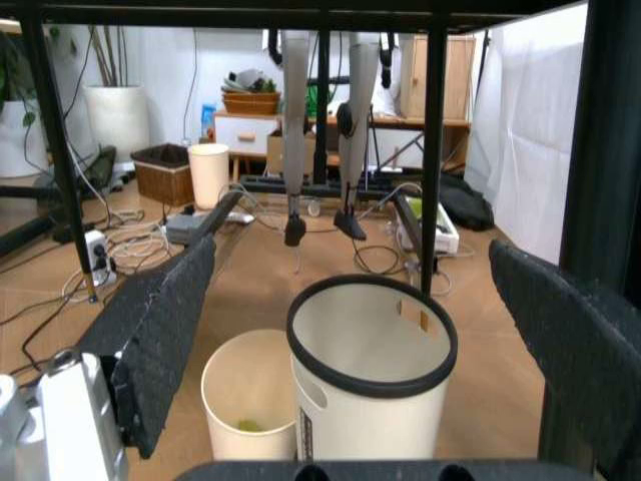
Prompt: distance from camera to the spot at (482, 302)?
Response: Roughly 1.28 m

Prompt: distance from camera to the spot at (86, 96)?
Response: Roughly 2.18 m

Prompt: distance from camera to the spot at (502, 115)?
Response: Roughly 1.64 m

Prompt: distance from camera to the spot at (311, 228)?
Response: Roughly 1.82 m

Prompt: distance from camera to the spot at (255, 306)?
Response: Roughly 1.25 m

